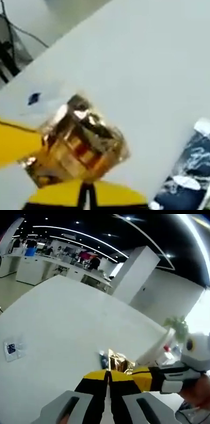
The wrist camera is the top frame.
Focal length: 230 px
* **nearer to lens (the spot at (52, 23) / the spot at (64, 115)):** The spot at (64, 115)
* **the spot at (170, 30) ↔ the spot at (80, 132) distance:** 11.7 inches
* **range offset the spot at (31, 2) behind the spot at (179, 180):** 64.2 inches
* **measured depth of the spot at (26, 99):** 14.2 inches
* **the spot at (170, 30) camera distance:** 14.2 inches
